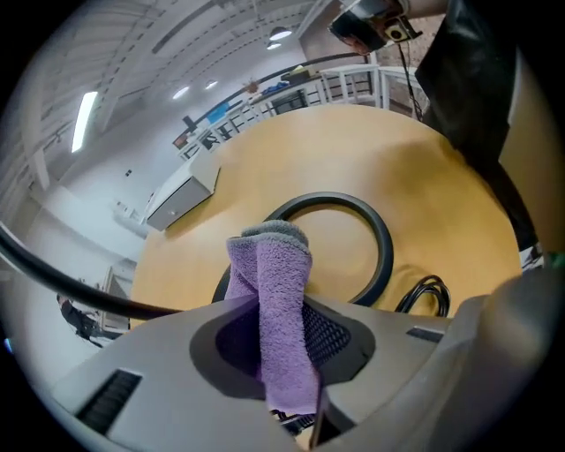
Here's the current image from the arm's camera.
Operator: How far away from the viewer does pixel x=341, y=320 sit?
Robot: It's roughly 64 millimeters from the lens.
Operator: How far away from the viewer does pixel x=282, y=229 sit?
Robot: It's roughly 96 millimeters from the lens.
Operator: How far away from the viewer does pixel x=376, y=170 sit?
Robot: It's roughly 152 millimeters from the lens.
Operator: How far away from the viewer does pixel x=382, y=218 sit?
Robot: It's roughly 123 millimeters from the lens.
Operator: How far away from the viewer does pixel x=351, y=277 sit?
Robot: It's roughly 111 millimeters from the lens.
